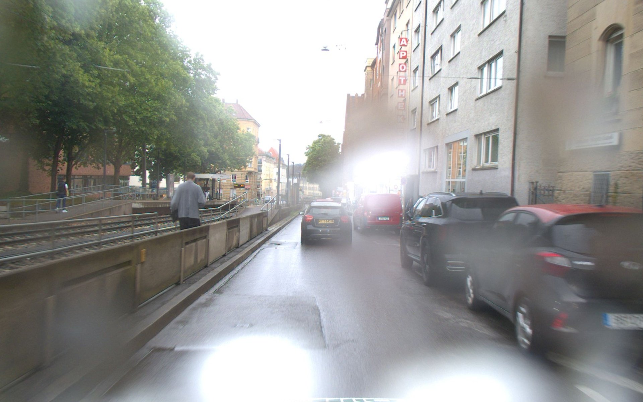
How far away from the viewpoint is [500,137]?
776 inches

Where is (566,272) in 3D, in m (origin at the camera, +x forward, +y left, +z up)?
(5.14, -2.28, -0.67)

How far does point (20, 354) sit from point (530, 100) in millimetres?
17012

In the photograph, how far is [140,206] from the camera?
108ft

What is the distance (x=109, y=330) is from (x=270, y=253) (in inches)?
398

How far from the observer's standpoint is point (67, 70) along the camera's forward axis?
28.2m

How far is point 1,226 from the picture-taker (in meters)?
18.7

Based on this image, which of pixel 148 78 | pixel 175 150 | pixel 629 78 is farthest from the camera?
pixel 175 150

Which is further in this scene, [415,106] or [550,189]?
[415,106]

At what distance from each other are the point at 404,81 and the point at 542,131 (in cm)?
2169

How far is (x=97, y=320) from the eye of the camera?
5.21 m

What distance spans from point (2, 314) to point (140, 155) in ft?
222

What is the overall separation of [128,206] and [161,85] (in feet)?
33.9

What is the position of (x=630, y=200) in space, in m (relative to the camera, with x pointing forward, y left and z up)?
(11.39, -6.40, -0.05)

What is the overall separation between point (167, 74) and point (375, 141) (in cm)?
2961

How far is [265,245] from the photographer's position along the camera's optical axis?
17.9m

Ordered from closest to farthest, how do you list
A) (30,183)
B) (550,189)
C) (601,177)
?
(601,177)
(550,189)
(30,183)

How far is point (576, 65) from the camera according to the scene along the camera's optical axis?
46.6ft

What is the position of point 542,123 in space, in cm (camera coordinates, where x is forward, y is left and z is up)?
(1781, -710, 232)

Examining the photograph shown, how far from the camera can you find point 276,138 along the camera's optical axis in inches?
1300

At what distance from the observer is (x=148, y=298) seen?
677cm

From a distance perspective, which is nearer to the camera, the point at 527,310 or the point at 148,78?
the point at 527,310

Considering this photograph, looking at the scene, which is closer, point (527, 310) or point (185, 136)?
point (527, 310)
